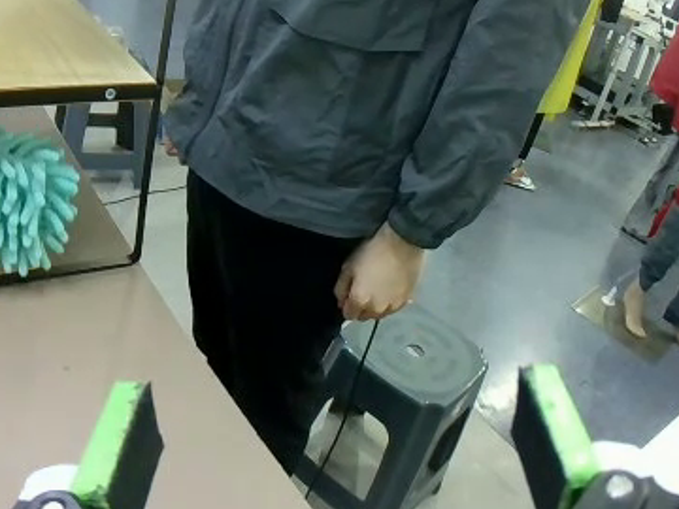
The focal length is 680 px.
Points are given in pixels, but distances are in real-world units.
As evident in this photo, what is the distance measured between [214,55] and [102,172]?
1.667 meters

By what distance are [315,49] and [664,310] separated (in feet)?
7.899

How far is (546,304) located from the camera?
7.699 feet

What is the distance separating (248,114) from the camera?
0.676 m

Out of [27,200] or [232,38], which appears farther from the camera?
[232,38]

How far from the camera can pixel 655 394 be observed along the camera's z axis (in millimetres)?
2069

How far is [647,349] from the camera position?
7.443 feet

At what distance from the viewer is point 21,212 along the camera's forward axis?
43.8cm

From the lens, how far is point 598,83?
4.890m

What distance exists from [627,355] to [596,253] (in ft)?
2.273

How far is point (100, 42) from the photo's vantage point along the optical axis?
19.82 inches

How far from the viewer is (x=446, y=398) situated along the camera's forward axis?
3.930 feet

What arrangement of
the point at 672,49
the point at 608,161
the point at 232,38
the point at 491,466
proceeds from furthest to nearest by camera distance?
1. the point at 608,161
2. the point at 672,49
3. the point at 491,466
4. the point at 232,38

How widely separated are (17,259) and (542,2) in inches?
17.99

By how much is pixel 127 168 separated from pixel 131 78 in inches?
76.17

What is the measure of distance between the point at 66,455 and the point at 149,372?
0.313 feet

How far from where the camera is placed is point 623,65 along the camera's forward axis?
477.8 cm

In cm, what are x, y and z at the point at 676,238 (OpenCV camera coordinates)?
(118.5, -3.7, 219.2)

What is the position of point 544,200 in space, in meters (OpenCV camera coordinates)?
(0.978, -0.245, 3.138)

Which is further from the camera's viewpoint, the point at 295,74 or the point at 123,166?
the point at 123,166

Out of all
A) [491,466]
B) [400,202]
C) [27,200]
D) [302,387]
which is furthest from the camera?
[491,466]

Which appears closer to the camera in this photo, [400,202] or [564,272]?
[400,202]

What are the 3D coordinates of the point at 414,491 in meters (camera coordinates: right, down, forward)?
(0.158, 0.498, 1.366)
